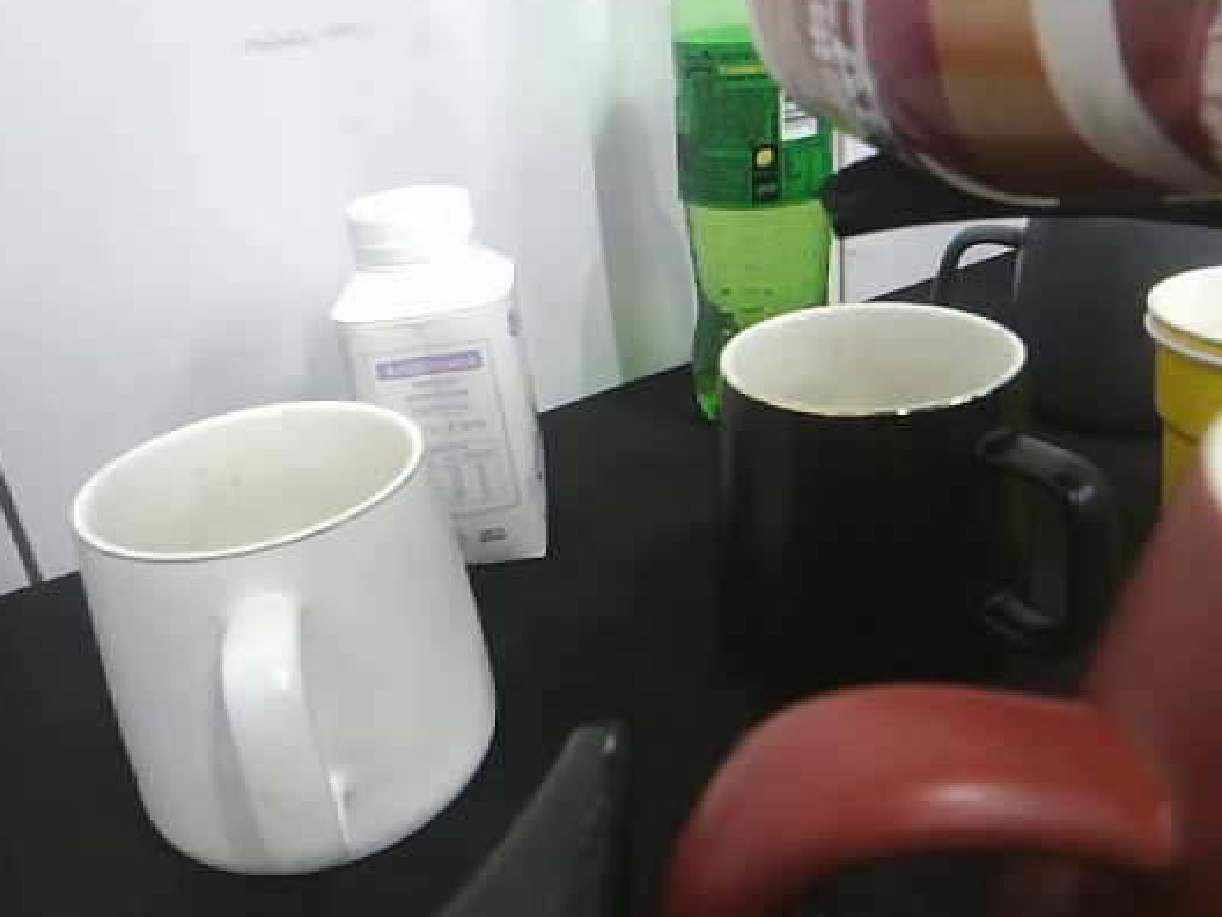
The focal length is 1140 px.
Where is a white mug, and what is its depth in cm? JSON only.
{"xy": [278, 598], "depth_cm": 23.4}
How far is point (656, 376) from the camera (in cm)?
52.5
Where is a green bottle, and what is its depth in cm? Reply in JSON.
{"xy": [753, 149], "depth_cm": 42.3}
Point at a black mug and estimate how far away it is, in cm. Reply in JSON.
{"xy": [871, 443], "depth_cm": 27.4}
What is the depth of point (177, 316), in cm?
40.7
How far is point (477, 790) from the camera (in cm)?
28.4
